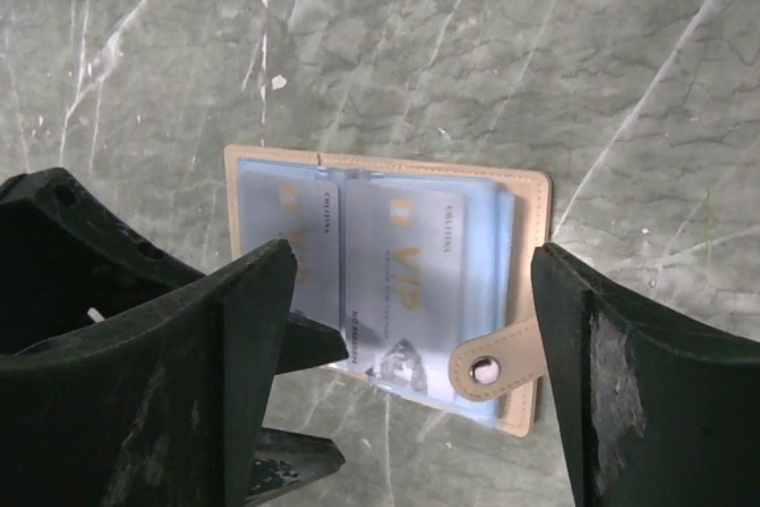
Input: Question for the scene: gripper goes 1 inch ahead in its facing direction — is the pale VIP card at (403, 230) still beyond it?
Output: Yes.
